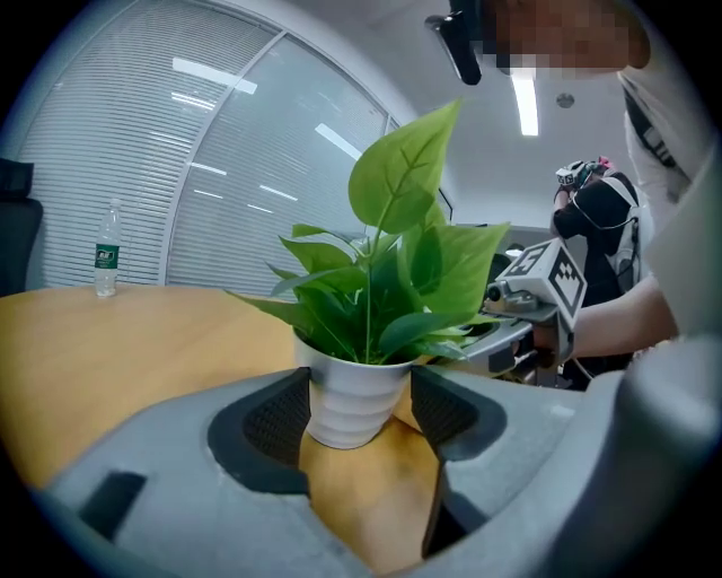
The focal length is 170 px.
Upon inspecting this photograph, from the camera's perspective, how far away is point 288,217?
2.694ft

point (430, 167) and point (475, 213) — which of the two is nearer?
point (430, 167)

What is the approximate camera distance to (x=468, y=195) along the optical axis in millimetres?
2576

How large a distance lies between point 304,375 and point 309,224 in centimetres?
96.2

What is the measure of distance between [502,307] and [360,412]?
0.620ft

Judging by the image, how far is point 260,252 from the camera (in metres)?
0.753

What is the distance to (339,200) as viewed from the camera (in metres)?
1.022

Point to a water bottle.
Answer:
(107, 251)

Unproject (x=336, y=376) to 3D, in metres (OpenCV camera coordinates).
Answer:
(-0.015, 0.053, 0.091)

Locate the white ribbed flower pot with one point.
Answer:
(349, 385)

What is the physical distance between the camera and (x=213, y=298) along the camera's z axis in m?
0.425

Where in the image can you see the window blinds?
(169, 171)

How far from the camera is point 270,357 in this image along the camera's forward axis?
0.783 ft

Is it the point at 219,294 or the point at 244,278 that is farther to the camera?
the point at 244,278

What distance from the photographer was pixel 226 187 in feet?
1.891

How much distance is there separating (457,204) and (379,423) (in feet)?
11.485

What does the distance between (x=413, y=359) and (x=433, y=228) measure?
8.3cm

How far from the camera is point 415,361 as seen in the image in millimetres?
102

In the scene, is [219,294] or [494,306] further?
[219,294]

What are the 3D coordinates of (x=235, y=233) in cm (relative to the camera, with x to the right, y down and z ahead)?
(-57.6, -24.1, 65.3)
